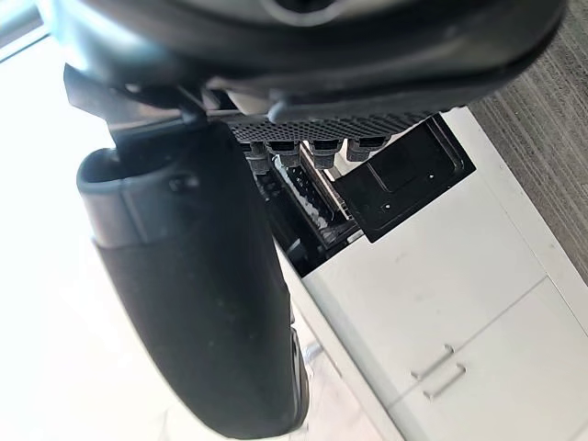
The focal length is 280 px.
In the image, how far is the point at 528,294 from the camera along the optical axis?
85.6 cm

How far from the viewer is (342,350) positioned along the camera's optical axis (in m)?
0.756

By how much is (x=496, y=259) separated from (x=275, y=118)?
3.354ft

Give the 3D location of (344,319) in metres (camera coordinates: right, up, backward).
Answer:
(0.122, -0.267, -0.774)

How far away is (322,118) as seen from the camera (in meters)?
0.059

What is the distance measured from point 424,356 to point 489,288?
0.292 m

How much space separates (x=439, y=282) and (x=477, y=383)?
30.4 centimetres

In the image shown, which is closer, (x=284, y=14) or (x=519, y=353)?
(x=284, y=14)

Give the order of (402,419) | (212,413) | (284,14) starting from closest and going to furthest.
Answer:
(284,14) → (212,413) → (402,419)

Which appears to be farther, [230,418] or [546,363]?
[546,363]

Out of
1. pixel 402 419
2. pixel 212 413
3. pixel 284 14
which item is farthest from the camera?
pixel 402 419

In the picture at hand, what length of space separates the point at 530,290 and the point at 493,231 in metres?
0.212

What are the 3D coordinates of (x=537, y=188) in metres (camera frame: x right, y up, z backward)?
(0.732, 0.110, -0.852)

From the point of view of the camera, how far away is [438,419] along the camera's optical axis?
0.767 meters

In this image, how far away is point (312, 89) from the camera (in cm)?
4.7

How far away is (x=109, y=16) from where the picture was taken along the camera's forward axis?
3.8 centimetres

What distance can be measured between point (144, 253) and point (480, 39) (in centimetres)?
6.1

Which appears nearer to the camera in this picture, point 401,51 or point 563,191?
point 401,51

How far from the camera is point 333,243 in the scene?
0.788 metres

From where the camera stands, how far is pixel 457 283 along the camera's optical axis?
2.742 ft

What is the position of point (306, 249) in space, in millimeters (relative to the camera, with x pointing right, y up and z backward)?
(17, -71, -776)

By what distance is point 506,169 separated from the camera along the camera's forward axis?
35.93 inches

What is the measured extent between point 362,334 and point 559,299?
25.88 inches
